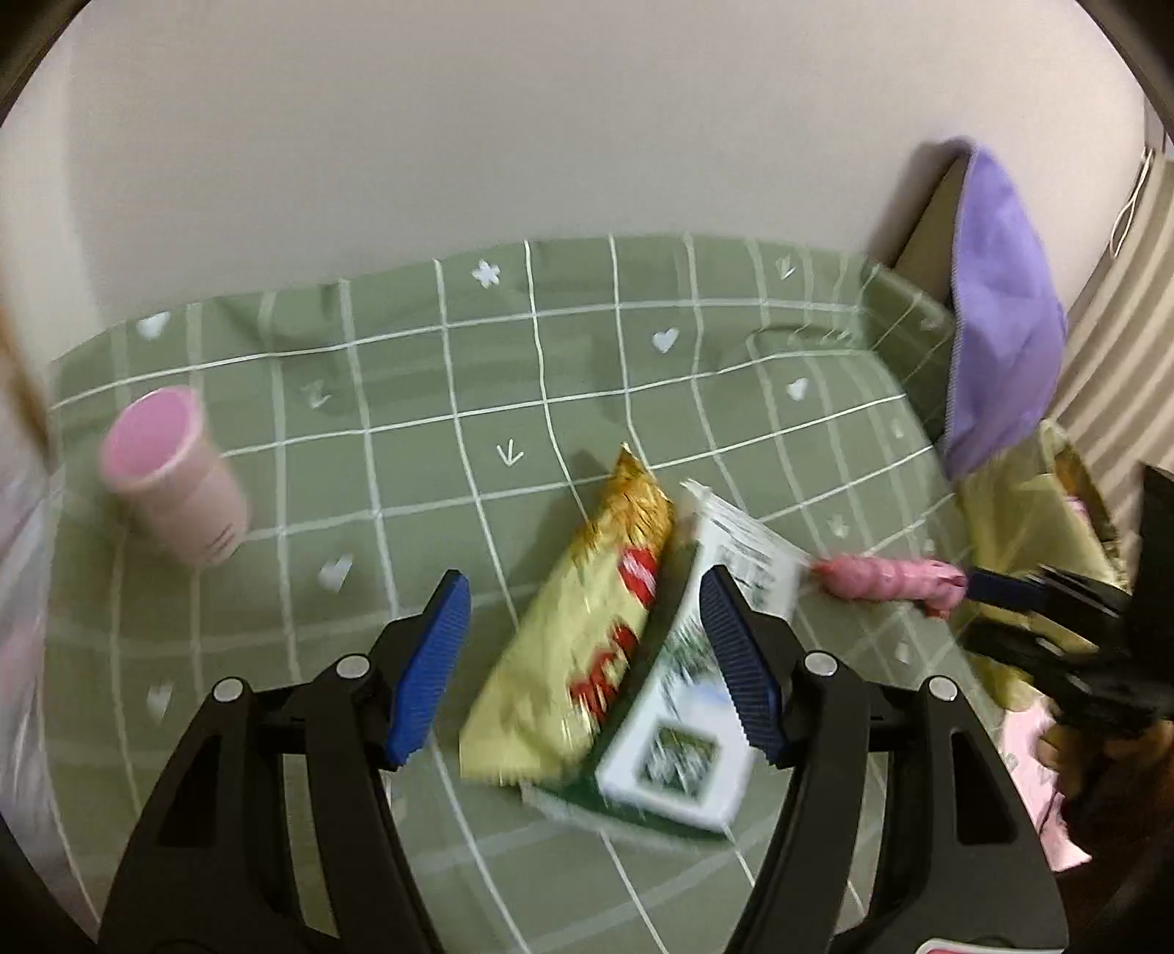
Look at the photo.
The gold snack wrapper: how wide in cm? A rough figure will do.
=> 4
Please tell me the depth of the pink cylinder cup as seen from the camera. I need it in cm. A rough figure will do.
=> 13
